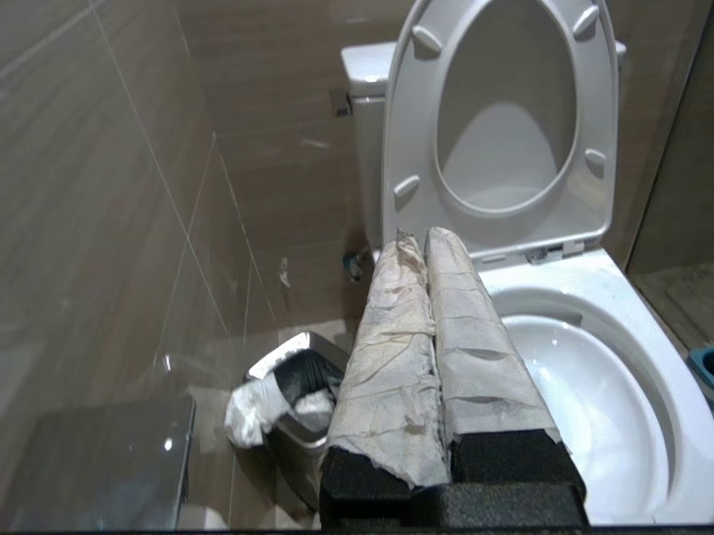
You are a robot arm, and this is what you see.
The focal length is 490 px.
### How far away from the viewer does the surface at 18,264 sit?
13.2 inches

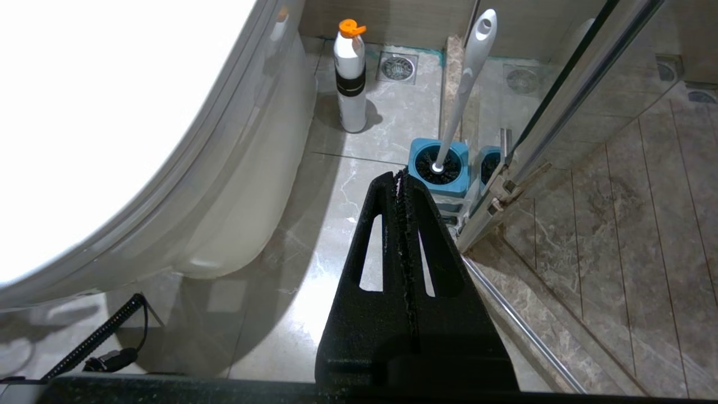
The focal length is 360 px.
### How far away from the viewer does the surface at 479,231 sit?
21.6 inches

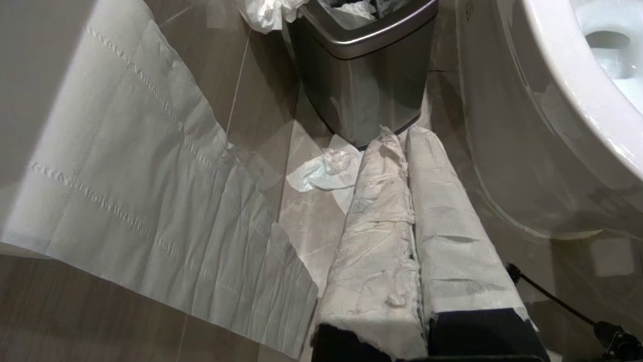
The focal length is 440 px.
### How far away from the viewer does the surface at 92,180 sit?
6.2 inches

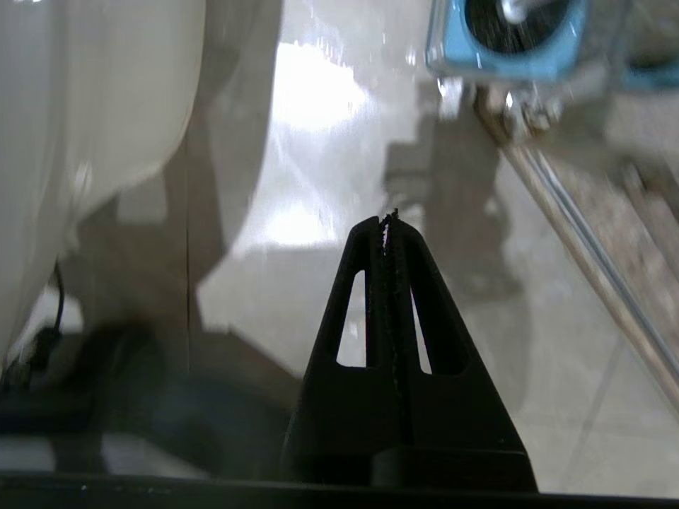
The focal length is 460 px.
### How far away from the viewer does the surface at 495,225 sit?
22.3 inches

